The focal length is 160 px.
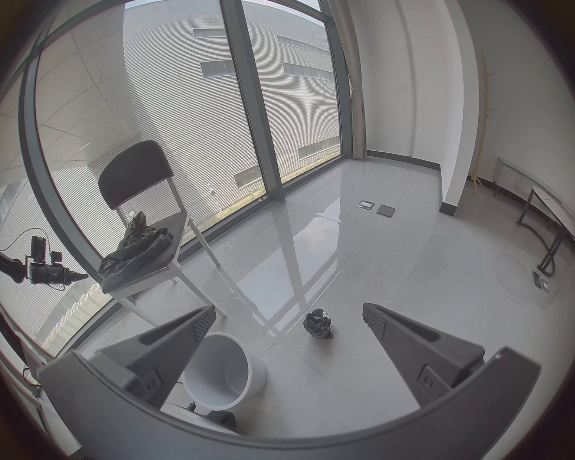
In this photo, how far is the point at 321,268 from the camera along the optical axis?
81.7 cm

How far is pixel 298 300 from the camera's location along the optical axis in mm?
699

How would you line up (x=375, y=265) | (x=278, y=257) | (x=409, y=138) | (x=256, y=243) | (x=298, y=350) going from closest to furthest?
(x=298, y=350), (x=375, y=265), (x=278, y=257), (x=256, y=243), (x=409, y=138)

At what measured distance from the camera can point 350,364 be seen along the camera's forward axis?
445mm

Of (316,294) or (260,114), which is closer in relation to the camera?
(316,294)

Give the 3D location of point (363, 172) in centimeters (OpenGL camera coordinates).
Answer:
(91.4, 68.9, -170.6)

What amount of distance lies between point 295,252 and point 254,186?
0.773 m

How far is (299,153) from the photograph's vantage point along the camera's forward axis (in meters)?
1.608

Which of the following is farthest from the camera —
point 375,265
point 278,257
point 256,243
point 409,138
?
point 409,138

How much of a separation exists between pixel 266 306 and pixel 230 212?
876 millimetres

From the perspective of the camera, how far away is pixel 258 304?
714mm

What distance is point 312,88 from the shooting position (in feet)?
4.518

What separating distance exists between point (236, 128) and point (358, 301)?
1393 mm

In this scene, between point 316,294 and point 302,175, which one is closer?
point 316,294

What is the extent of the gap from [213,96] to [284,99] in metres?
0.688

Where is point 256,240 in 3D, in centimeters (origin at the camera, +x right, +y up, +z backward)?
(-21.8, -7.2, -108.1)

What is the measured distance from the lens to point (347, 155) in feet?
7.091

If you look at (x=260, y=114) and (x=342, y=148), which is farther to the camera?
(x=342, y=148)

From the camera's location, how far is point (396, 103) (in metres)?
1.450

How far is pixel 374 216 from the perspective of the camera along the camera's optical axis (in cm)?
106.4

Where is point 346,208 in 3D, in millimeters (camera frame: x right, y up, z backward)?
(467, 170, -1193)

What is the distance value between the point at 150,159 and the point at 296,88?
1515 mm

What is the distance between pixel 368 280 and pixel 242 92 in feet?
4.943
